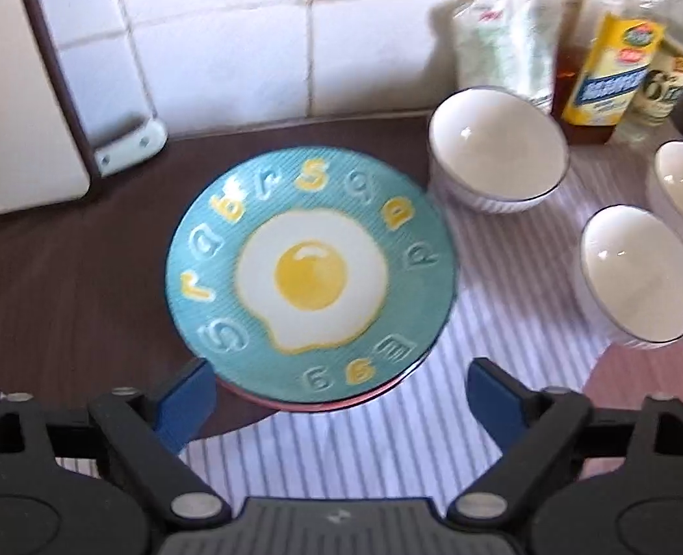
viewer distance to pixel (678, 233) (mm): 367
depth reading for pixel (239, 75) (mm): 409
depth of pixel (567, 91) (mm): 423
pixel (494, 338) depth (from camera) (mm): 358
